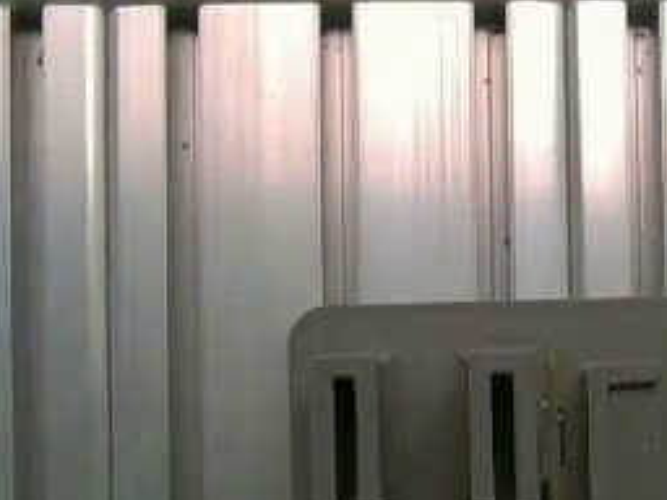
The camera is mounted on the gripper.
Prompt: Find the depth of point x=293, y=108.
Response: 27.9cm

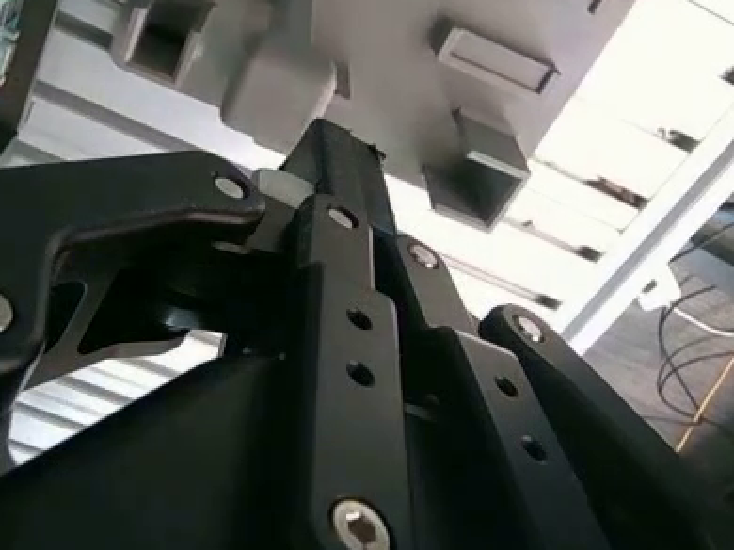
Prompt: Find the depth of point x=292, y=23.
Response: 23.5cm

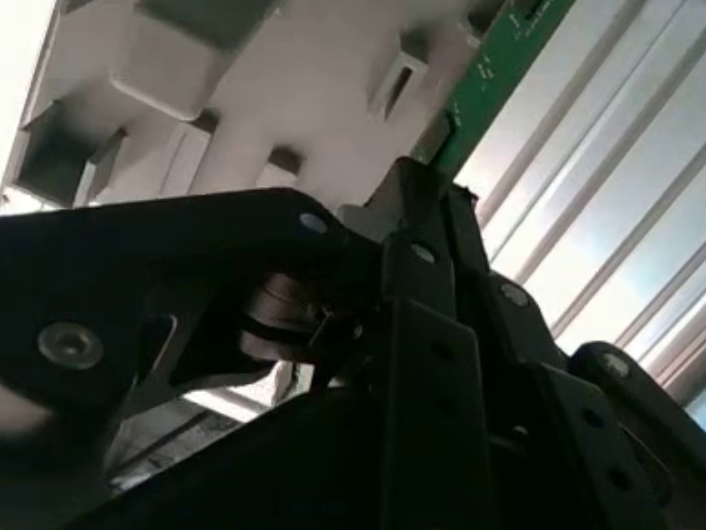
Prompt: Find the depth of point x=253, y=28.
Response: 25.9cm

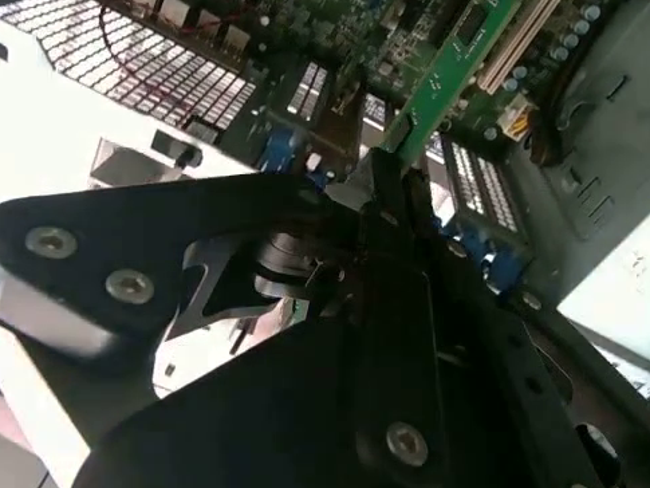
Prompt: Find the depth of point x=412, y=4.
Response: 30.1cm

